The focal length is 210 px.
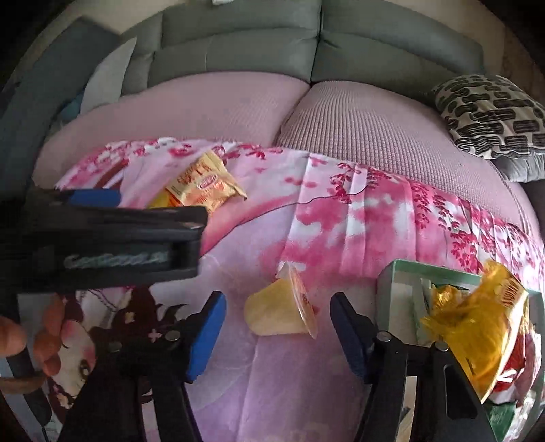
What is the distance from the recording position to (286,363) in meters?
0.115

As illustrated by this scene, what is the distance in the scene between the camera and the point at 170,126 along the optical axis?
312mm

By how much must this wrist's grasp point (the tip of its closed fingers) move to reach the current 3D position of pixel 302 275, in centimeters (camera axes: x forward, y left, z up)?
(2.0, -1.8, 1.1)

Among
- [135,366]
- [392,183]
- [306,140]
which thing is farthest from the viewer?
[306,140]

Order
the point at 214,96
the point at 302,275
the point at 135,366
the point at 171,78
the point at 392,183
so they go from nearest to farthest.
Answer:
the point at 135,366
the point at 302,275
the point at 392,183
the point at 214,96
the point at 171,78

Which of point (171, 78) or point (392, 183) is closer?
point (392, 183)

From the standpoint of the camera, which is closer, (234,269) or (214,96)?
(234,269)

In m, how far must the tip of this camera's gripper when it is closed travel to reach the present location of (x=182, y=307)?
0.069

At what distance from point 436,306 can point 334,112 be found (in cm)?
35.8

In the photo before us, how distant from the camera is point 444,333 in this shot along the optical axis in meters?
0.070

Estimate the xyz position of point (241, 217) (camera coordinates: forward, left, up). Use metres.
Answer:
(0.177, 0.030, 0.020)

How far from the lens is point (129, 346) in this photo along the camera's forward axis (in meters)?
0.063

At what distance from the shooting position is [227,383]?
0.106 meters

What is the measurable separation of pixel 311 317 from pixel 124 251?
0.105 meters

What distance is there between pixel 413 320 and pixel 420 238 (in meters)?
0.079

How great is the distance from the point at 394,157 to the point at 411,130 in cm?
12.9

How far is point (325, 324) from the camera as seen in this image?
12.9cm

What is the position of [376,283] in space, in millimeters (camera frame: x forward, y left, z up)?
(144, -76, -33)

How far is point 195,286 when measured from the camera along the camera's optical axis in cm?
14.3

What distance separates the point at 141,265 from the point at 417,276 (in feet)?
0.541

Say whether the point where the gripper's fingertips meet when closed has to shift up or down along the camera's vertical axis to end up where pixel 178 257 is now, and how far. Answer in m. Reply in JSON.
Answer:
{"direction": "up", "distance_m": 0.030}

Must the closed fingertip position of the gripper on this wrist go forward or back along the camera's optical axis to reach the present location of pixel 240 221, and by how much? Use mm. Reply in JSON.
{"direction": "forward", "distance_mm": 45}

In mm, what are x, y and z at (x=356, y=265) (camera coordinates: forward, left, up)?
(152, -61, -19)

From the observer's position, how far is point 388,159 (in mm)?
247

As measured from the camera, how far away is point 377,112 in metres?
0.332

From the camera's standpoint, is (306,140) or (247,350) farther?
(306,140)

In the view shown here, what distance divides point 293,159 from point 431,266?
18.1 centimetres
